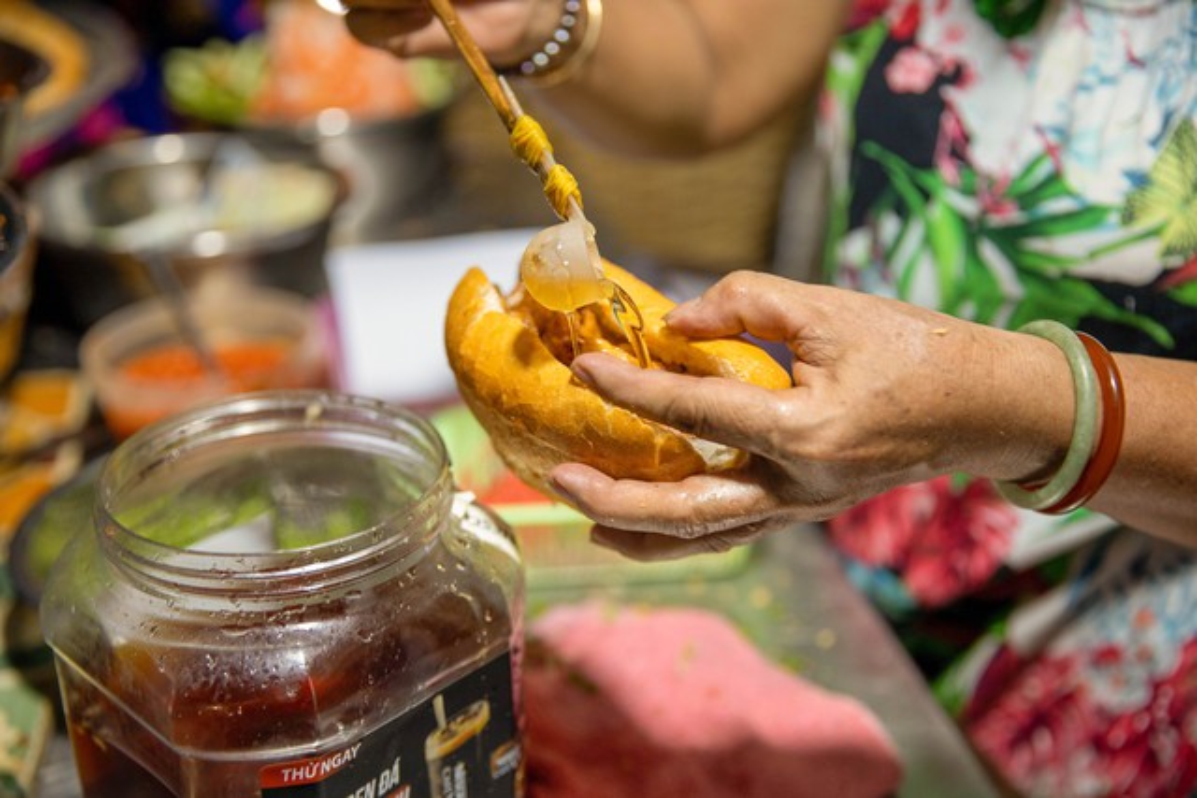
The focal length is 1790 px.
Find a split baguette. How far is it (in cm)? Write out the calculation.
Location: (565, 408)
Opposite edges: (449, 352), (786, 385)
Size in pixels = √((786 - 449)² + (385 - 352)²) = 339 px
True size ≈ 13.7 cm
Depth = focal length · true size / size in pixels = 1790 · 13.7 / 339 = 72.3 cm
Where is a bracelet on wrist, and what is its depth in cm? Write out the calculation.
Location: (1085, 425)
Opposite edges: (1063, 513), (1095, 339)
Size in pixels = √((1095 - 1063)² + (513 - 339)²) = 177 px
True size ≈ 7.1 cm
Depth = focal length · true size / size in pixels = 1790 · 7.1 / 177 = 71.8 cm
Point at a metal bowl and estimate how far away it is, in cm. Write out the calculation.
Location: (184, 219)
Opposite edges: (42, 234), (341, 200)
Size in pixels = √((341 - 42)² + (234 - 200)²) = 301 px
True size ≈ 21.9 cm
Depth = focal length · true size / size in pixels = 1790 · 21.9 / 301 = 130.2 cm
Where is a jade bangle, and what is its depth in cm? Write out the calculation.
Location: (1078, 423)
Opposite edges: (1048, 507), (1076, 335)
Size in pixels = √((1076 - 1048)² + (507 - 335)²) = 174 px
True size ≈ 7.0 cm
Depth = focal length · true size / size in pixels = 1790 · 7.0 / 174 = 72.0 cm
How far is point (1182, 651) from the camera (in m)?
0.900
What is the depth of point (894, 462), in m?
0.690
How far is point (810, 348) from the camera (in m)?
0.686
